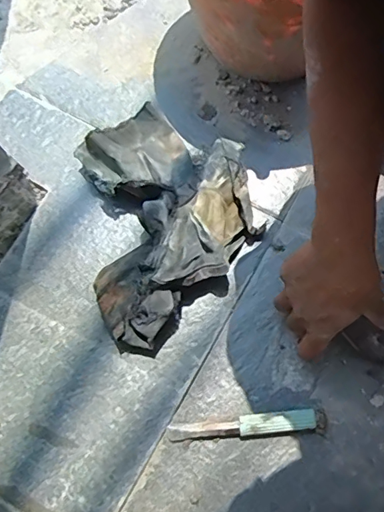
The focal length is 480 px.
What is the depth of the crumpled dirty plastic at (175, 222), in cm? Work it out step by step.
Edges: (149, 102), (149, 357)
True span ≈ 28.8 cm
Span in the image = 357 − 102 = 255 px
Depth = focal length × true span ÷ span in the image = 480 × 28.8 ÷ 255 = 54.2 cm
